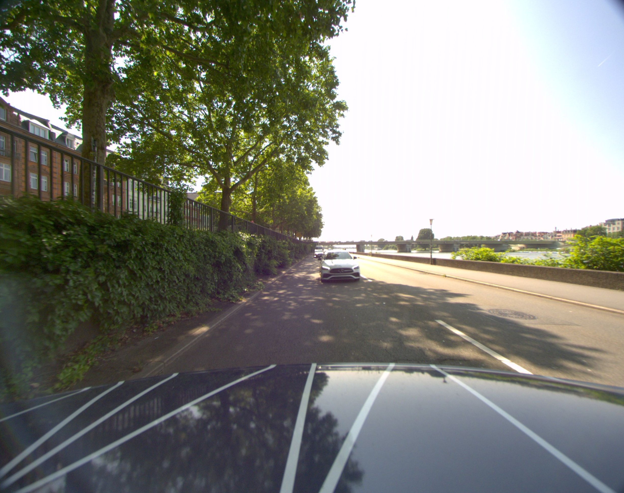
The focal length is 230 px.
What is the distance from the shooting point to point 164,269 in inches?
186

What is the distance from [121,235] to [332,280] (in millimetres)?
9406

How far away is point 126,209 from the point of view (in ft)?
14.3

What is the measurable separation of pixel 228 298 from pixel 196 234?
2105mm

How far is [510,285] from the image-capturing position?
9602 millimetres

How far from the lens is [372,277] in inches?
505

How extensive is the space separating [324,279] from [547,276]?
9611 mm

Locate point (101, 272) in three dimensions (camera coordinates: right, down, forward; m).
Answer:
(-2.89, 0.36, 3.19)

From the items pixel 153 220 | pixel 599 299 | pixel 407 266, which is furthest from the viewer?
pixel 407 266

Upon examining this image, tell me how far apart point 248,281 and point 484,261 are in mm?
14648

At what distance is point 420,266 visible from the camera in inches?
747

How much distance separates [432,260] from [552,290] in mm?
11469

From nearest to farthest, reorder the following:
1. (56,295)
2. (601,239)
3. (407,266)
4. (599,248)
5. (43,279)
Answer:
1. (43,279)
2. (56,295)
3. (599,248)
4. (601,239)
5. (407,266)

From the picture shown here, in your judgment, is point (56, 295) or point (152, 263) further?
point (152, 263)

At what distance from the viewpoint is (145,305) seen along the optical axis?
13.7 ft

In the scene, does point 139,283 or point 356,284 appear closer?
point 139,283

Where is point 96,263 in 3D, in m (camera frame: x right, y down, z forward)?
(-2.60, 0.21, 2.81)

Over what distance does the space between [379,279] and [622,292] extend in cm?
806

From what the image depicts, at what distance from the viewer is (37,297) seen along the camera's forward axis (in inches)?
90.3

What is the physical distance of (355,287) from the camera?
31.6 feet

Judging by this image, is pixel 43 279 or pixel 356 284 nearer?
pixel 43 279

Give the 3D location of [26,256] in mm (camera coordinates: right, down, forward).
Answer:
(-2780, 95, 2279)

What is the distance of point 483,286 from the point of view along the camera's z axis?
9.64m
